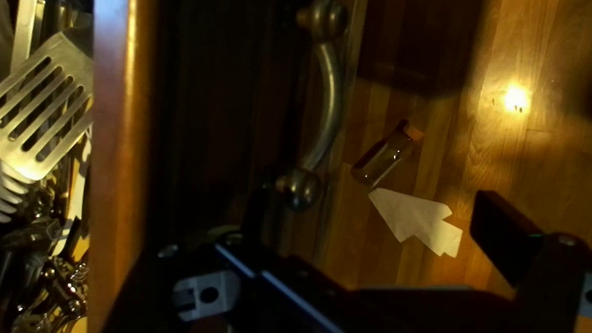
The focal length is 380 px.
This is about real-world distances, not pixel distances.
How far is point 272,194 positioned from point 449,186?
2.724ft

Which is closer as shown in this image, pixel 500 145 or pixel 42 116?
pixel 42 116

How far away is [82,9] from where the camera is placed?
29.1 cm

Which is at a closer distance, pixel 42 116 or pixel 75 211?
pixel 42 116

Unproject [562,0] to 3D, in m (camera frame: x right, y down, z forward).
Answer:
(0.536, -0.335, 0.753)

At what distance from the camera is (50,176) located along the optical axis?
11.40 inches

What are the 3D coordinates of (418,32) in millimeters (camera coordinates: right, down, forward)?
(294, -322, 898)

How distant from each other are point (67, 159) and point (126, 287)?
0.774ft

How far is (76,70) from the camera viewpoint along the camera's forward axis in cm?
26.5

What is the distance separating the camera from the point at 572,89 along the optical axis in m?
0.76

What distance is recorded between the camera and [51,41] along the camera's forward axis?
0.27 m

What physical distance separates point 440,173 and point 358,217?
0.25 metres

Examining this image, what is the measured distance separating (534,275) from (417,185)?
0.88m

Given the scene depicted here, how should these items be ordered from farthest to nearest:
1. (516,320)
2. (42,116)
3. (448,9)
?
(448,9) > (42,116) > (516,320)

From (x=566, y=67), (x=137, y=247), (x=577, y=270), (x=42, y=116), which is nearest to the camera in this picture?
(x=577, y=270)

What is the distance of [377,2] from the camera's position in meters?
0.94

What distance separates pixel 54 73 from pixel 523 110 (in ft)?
2.81

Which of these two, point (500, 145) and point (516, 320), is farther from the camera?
point (500, 145)

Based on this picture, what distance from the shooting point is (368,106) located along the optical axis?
3.219ft

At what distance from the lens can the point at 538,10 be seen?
2.543 feet

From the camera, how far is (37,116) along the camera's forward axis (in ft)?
0.84

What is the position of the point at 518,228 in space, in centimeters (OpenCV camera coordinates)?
(7.5, 2.1, 12.7)

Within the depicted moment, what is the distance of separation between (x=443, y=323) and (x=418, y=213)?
908 mm
